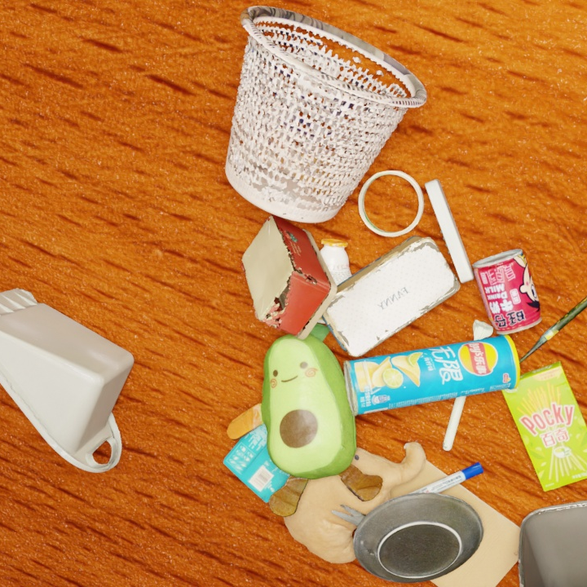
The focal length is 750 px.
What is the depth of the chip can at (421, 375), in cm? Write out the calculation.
Edges: (347, 388), (519, 359)
Physical span parallel to the image plane ≈ 21.7 cm
Apparent span = √((519 - 347)² + (388 - 359)²) = 174 px
Depth = focal length · physical span / apparent span = 750 · 21.7 / 174 = 93.5 cm
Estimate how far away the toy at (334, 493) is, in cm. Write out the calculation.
Edges: (418, 442), (328, 562)
Physical span parallel to the image plane ≈ 20.7 cm
Apparent span = √((418 - 328)² + (562 - 442)²) = 150 px
Depth = focal length · physical span / apparent span = 750 · 20.7 / 150 = 103.5 cm
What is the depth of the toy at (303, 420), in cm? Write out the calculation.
Edges: (311, 331), (371, 499)
Physical span parallel to the image plane ≈ 23.4 cm
Apparent span = √((371 - 311)² + (499 - 331)²) = 178 px
Depth = focal length · physical span / apparent span = 750 · 23.4 / 178 = 98.6 cm
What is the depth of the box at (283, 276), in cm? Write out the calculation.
Edges: (311, 236), (258, 320)
Physical span parallel to the image plane ≈ 12.4 cm
Apparent span = √((311 - 258)² + (320 - 236)²) = 99 px
Depth = focal length · physical span / apparent span = 750 · 12.4 / 99 = 93.9 cm
